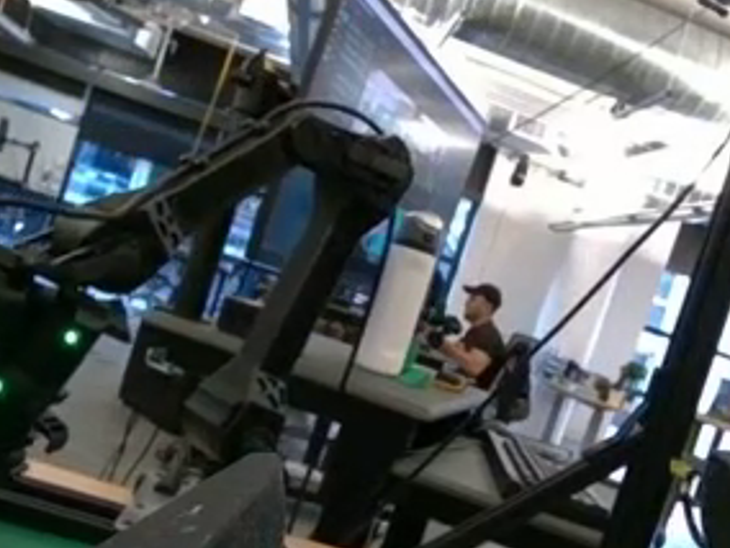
The distance from the camera to point (520, 65) is 14 feet.
Between point (235, 520) and point (600, 155), the one that comes first in depth is point (235, 520).
As far as I can tell, point (610, 333) is 14 feet from the camera.
Point (448, 137) sits 5 feet from the camera.
The nearer to the camera, of point (469, 255) and point (373, 189), is point (373, 189).
